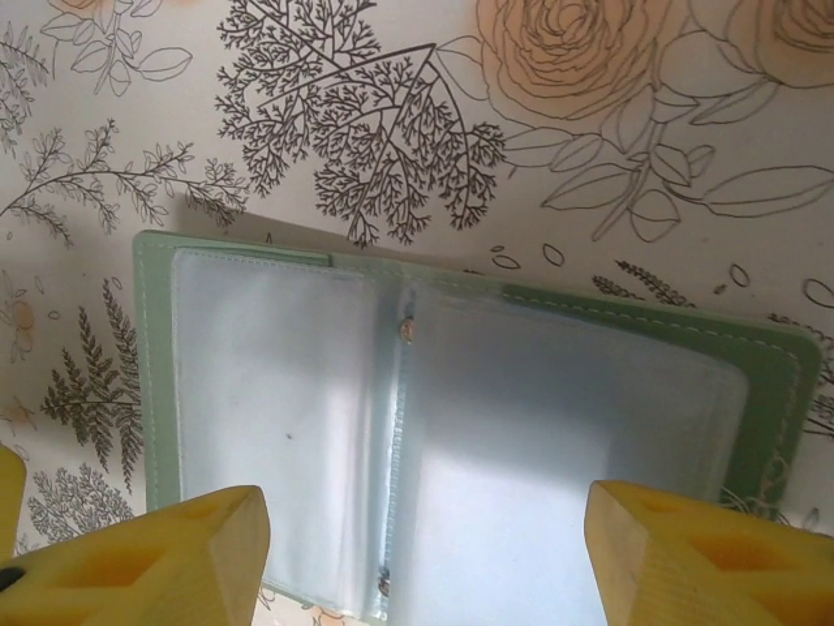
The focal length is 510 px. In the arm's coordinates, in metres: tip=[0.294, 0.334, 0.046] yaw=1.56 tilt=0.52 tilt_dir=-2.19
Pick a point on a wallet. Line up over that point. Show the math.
Wallet: pixel (424, 417)
Where the gripper would land: (479, 446)
Gap right in the picture ~ -0.015 m
Gap up in the picture ~ 0.005 m
Picture right, in the arm's axes = (cos(yaw), sin(yaw)) = (cos(1.56), sin(1.56)) = (0.011, 1.000)
Picture up, in the arm's axes = (-sin(yaw), cos(yaw)) = (-1.000, 0.011)
Move = gap right * picture right + gap up * picture up = -0.015 * (0.011, 1.000) + 0.005 * (-1.000, 0.011) = (-0.005, -0.015) m
New position = tip + move = (0.294, 0.334) + (-0.005, -0.015) = (0.289, 0.319) m
Length of the move = sqrt((-0.005)**2 + (-0.015)**2) = 0.016 m
Lined up to begin with (within 0.02 m)? 0.016 < 0.02, so yes
